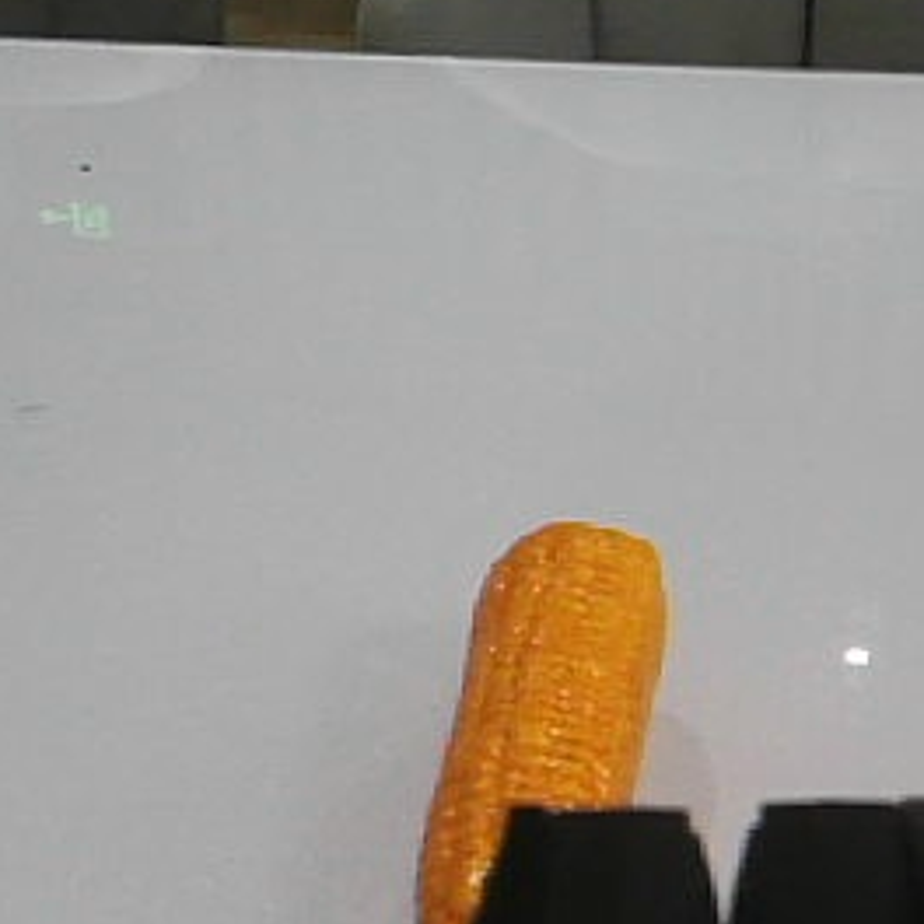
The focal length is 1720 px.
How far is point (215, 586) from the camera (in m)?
0.452
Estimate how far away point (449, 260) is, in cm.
64.2
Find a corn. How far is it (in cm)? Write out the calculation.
Location: (547, 701)
Opposite edges: (448, 740), (639, 783)
Size in the image = √((639 - 448)² + (783 - 740)²) = 196 px
Actual size ≈ 3.9 cm
Distance from the camera = focal length × actual size / size in the image = 1720 × 3.9 / 196 = 34.2 cm
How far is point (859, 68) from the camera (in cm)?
102.4
